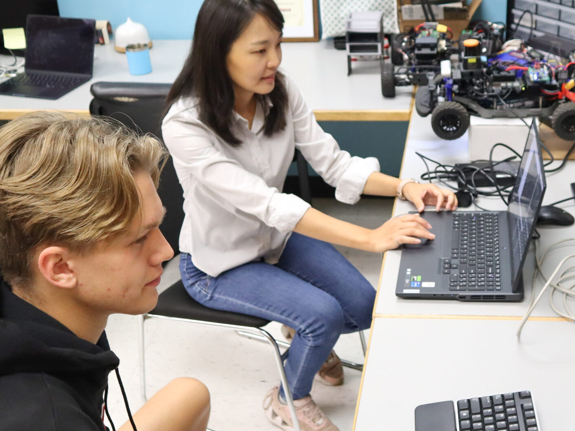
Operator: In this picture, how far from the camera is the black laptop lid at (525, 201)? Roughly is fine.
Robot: ~1.7m.
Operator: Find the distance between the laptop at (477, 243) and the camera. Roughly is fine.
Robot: ~1.8m.
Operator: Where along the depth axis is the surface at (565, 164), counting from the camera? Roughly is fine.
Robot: ~2.1m.
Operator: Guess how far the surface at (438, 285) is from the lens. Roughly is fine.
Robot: ~1.7m.
